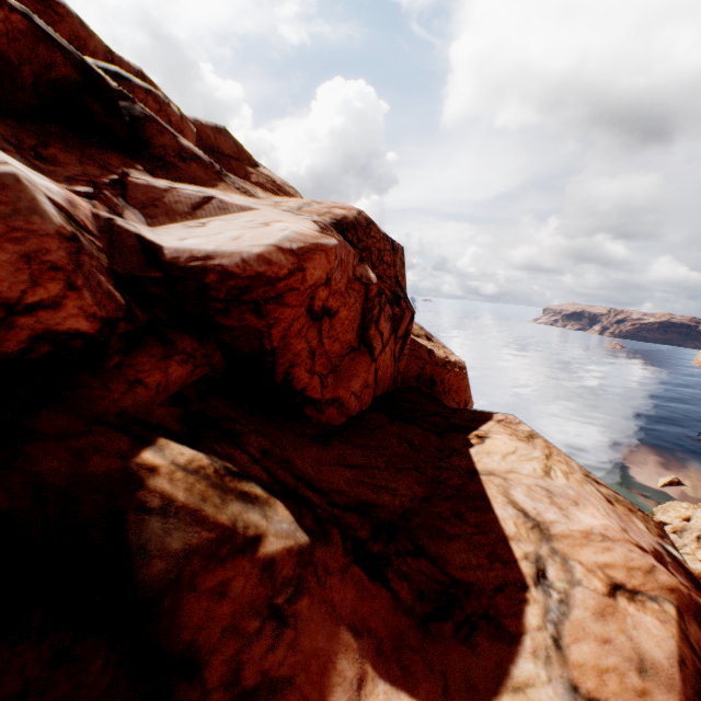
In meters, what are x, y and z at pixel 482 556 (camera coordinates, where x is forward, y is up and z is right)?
(7.47, -4.40, 2.81)

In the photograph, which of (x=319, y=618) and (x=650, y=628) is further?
(x=650, y=628)

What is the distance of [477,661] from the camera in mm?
5906

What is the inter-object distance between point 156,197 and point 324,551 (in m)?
11.0

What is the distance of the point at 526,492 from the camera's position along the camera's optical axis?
29.2 feet

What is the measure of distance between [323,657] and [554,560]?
5151 millimetres

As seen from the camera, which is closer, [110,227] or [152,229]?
[110,227]

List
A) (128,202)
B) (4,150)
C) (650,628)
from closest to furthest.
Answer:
(650,628) < (4,150) < (128,202)

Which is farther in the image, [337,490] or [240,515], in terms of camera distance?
[337,490]

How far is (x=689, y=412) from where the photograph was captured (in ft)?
225

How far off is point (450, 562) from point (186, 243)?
9.57 metres

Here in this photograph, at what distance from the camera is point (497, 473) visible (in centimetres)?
961

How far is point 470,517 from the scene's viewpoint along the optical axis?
832 cm

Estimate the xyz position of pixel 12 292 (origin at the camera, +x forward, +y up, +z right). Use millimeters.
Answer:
(5855, 961, -5645)

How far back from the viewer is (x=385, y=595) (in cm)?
638

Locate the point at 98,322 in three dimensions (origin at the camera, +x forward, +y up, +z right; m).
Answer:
(6.55, 0.52, -4.72)

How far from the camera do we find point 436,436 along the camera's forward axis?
1149cm

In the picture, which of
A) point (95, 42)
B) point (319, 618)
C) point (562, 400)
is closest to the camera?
point (319, 618)

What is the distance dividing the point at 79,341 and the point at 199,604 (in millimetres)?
4751

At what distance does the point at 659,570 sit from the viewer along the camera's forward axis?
7.21m

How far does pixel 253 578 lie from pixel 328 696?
75.3 inches

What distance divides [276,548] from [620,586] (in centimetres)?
680

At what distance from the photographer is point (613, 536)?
7855mm
